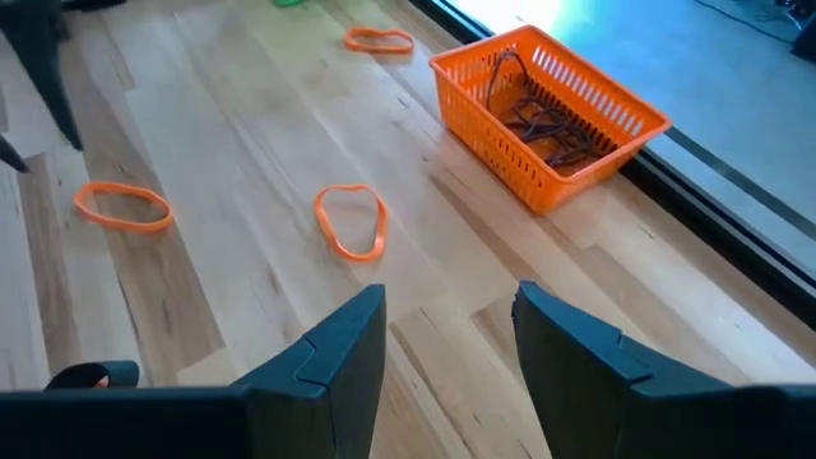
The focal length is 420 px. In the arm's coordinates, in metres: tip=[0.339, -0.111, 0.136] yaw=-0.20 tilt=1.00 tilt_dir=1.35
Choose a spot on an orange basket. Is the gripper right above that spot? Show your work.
Orange basket: at (548, 107)
Where the gripper would land: (428, 421)
Offset right in the picture ~ 0.111 m
Offset up in the picture ~ 0.257 m
Picture right, in the arm's axes = (cos(yaw), sin(yaw)) = (cos(-0.20), sin(-0.20)) = (0.980, -0.199)
Picture up, in the arm's axes = (-sin(yaw), cos(yaw)) = (0.199, 0.980)
Move = offset right * picture right + offset up * picture up = 0.111 * (0.980, -0.199) + 0.257 * (0.199, 0.980) = (0.160, 0.230) m
New position = tip + move = (0.339, -0.111) + (0.160, 0.230) = (0.499, 0.119) m
Distance to move = sqrt(0.160**2 + 0.230**2) = 0.280 m
Lined up (within 0.02 m)? 0.280 >= 0.02, so no
